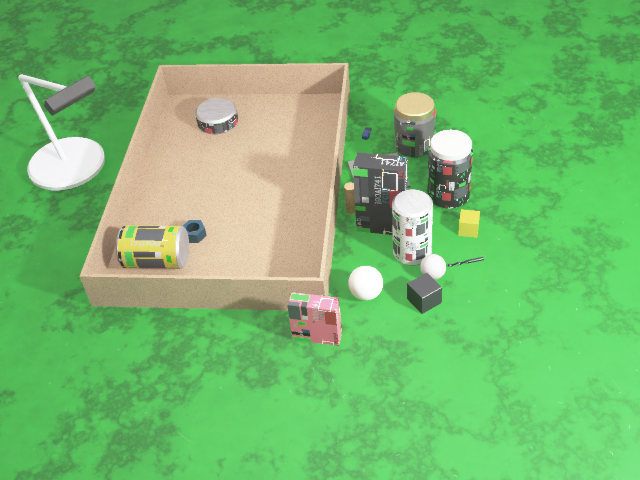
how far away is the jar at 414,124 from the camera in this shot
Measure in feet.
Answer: 5.3 feet
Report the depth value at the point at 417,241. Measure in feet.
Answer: 4.7 feet
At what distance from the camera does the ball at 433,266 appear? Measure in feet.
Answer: 4.7 feet
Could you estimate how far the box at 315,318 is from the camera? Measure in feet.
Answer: 4.4 feet
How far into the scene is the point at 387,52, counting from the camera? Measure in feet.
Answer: 6.3 feet
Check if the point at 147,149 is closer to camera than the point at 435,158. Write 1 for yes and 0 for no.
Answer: 0
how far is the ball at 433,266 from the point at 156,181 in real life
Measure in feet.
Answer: 1.9 feet
